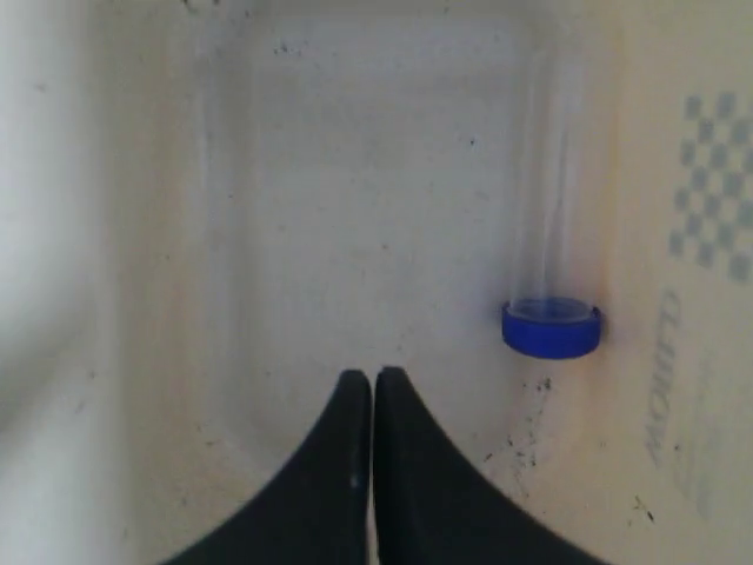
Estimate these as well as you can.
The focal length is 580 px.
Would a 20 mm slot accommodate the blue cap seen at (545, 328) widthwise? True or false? false
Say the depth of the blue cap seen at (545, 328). approx. 20.2 cm
